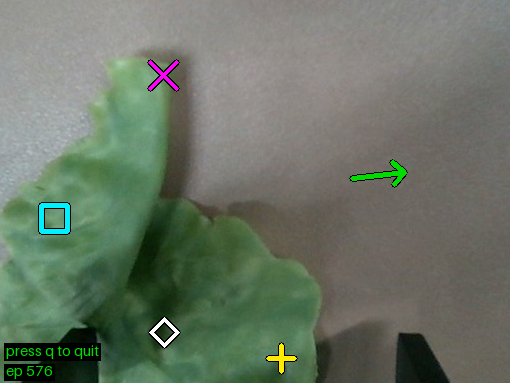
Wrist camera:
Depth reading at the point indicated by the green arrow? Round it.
approximately 6 inches
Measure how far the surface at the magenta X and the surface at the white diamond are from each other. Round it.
approximately 3 inches
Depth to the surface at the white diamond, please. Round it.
approximately 6 inches
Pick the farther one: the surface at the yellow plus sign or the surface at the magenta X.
the surface at the yellow plus sign
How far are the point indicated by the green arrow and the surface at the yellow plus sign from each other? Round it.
approximately 3 inches
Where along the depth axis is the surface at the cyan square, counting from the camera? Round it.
approximately 6 inches
